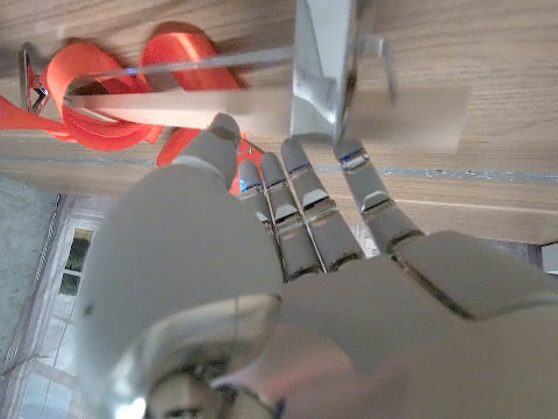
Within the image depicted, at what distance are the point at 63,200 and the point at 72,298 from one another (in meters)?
0.31

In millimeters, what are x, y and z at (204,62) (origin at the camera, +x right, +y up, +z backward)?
(-56, 99, -189)

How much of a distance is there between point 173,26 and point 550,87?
10.29 inches

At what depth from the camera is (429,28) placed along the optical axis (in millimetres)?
165

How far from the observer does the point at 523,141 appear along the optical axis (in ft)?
0.82

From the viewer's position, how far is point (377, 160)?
31.2 cm

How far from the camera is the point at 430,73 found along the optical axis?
0.20m

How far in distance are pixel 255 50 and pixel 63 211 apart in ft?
3.03

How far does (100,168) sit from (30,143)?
11.2 cm

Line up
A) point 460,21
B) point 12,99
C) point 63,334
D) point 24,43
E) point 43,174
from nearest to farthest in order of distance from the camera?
point 460,21 < point 24,43 < point 12,99 < point 43,174 < point 63,334

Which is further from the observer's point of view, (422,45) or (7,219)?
(7,219)

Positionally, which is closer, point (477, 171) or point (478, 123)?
point (478, 123)

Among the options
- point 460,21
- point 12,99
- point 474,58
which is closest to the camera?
point 460,21

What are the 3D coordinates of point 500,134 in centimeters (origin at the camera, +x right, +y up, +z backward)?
(19.0, 5.9, -24.4)

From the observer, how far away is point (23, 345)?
2.304 feet

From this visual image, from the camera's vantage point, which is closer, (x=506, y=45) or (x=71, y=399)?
(x=506, y=45)

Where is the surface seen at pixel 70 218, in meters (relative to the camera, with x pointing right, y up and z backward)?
(-0.676, -0.026, -0.779)

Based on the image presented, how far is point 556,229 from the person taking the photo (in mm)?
432

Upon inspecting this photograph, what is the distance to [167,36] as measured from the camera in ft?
0.59

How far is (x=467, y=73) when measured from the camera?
0.19m

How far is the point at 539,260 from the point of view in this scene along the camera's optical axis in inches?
20.42

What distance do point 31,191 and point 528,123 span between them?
1145 millimetres

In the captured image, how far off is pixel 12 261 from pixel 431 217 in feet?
3.73
